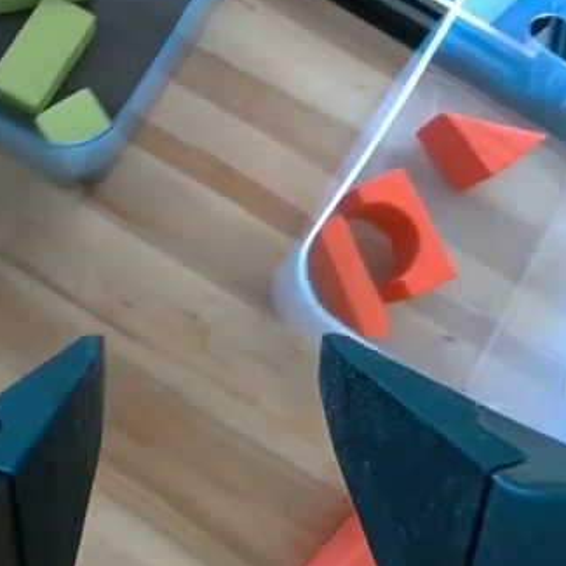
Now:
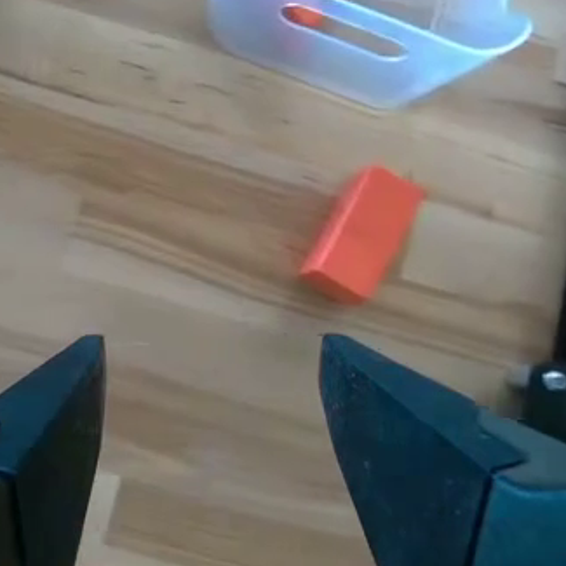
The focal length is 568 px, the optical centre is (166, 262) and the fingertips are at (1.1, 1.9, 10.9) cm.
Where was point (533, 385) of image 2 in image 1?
out of view
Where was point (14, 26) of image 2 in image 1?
[78, 244]
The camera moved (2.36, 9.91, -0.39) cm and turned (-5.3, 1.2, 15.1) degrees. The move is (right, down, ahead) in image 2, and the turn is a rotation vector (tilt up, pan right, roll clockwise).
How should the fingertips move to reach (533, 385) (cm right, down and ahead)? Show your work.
Same point in image 1: out of view, so can't triangulate
Depth ≈ 26.6 cm
Right of the camera ≈ 17.4 cm
Down from the camera ≈ 5.8 cm
Offset = (right, down, depth) − fingertips = (17.4, 5.8, 26.6) − (1.1, 1.9, 10.9) = (16.3, 3.9, 15.7) cm
Between the fingers? no
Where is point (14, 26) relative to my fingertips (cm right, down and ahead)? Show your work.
Same point in image 1: (78, 244)
Lens distortion: small
With the camera's turn undone = (78, 244) rotated by (5.3, -1.2, -15.1) degrees = (57, 217)
Shift in y = 217 − 26 = 191 px
Pixels from centre = 217 − 262 = -45 px
Depth = (focal length × move down − pixels from centre × move ahead) ÷ shift = (568 × 9.91 − (-45) × (-0.39)) ÷ 191 = (5628.88 − 17.55) ÷ 191 = 5611.33 ÷ 191 = 29.4 cm
Right of the camera = (x − centre x) × depth ÷ focal length = (14 − 166) × 29.4 ÷ 568 = -7.9 cm
Down from the camera = (y − centre y) × depth ÷ focal length = (26 − 262) × 29.4 ÷ 568 = -12.2 cm
Offset = (right, down, depth) − fingertips = (-7.9, -12.2, 29.4) − (1.1, 1.9, 10.9) = (-9.0, -14.1, 18.5) cm
Between the fingers? no
